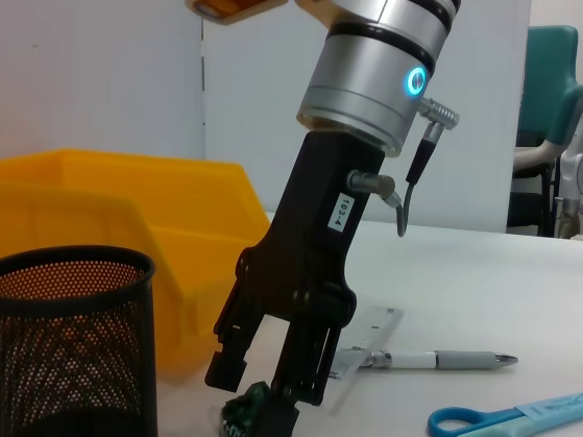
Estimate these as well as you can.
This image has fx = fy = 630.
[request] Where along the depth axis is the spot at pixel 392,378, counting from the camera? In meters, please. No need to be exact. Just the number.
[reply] 0.42
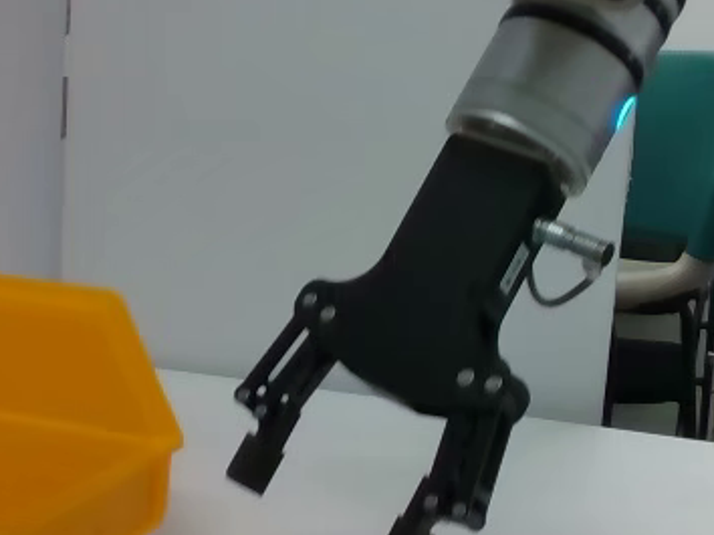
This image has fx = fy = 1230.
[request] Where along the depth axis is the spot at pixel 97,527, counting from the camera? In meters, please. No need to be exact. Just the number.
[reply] 0.47
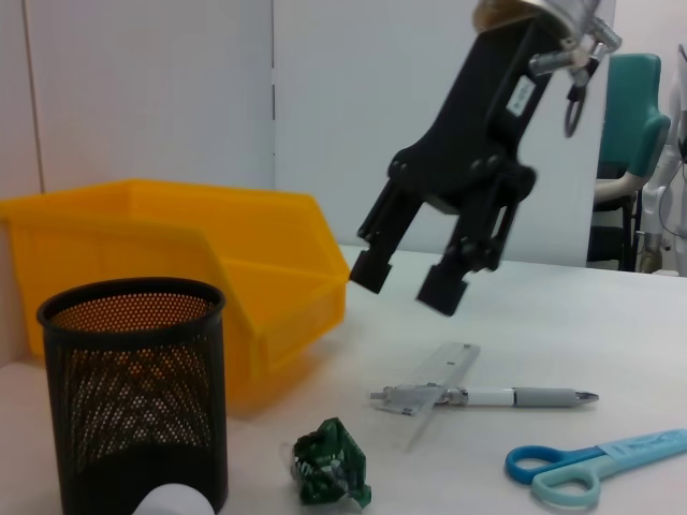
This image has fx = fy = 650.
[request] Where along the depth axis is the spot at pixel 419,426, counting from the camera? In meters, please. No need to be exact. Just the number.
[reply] 0.40
